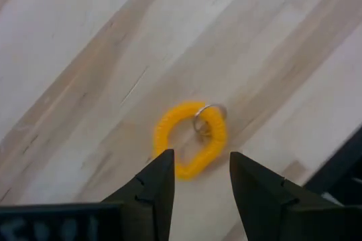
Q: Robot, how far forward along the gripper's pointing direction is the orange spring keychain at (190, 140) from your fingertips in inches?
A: Around 2.5 inches to go.
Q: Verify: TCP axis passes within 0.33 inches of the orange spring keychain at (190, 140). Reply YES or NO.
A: NO
